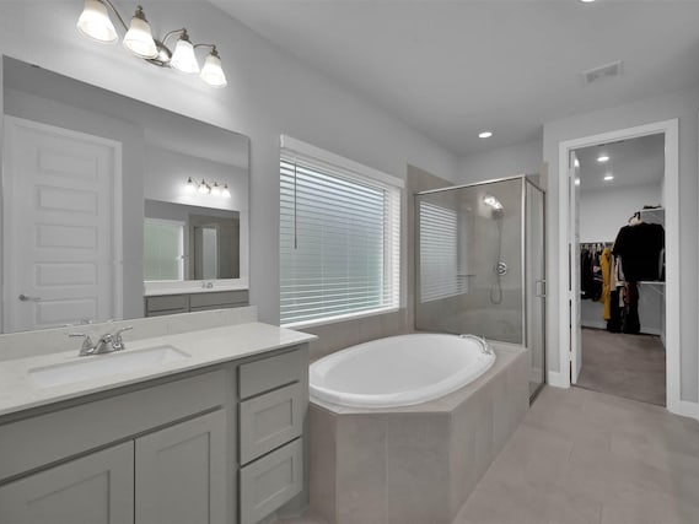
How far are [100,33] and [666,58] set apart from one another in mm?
3252

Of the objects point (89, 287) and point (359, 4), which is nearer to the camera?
point (89, 287)

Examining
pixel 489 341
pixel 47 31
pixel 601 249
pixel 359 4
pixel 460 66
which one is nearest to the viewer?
pixel 47 31

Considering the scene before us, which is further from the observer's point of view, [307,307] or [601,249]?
[601,249]

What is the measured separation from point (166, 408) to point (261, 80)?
1843 mm

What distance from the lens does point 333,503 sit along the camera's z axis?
150cm

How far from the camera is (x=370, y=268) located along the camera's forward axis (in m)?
2.93

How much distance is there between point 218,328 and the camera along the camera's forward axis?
180 centimetres

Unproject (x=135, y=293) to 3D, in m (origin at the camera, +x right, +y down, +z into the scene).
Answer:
(-0.98, 0.15, 1.54)

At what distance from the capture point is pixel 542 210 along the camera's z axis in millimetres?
3200

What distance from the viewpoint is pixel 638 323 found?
538 cm

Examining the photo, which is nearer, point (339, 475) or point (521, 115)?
point (339, 475)

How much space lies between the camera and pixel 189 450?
46.9 inches

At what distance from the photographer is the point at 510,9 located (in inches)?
71.5

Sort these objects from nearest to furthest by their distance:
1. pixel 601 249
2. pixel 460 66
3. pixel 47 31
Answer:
pixel 47 31 < pixel 460 66 < pixel 601 249

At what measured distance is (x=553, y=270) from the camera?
317cm

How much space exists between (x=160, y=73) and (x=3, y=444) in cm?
158

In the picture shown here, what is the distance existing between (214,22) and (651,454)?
141 inches

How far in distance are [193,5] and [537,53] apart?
2.07 metres

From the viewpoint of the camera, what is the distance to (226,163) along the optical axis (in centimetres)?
189

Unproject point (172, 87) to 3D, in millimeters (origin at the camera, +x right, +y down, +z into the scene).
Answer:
(-878, -866, 1676)

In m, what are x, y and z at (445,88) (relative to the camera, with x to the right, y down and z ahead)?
(0.75, -1.36, 2.64)

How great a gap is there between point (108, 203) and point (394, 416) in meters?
1.58
